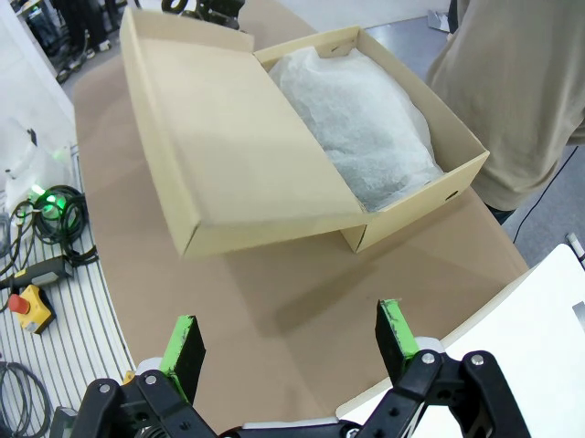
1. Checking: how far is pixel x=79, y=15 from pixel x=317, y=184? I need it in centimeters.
280.3 centimeters
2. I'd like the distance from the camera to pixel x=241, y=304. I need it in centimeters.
43.8 centimeters
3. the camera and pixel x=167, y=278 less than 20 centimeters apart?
No
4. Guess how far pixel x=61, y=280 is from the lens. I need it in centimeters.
60.7 centimeters
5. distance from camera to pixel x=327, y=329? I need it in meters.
0.418 meters
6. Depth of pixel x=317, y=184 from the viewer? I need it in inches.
14.1 inches
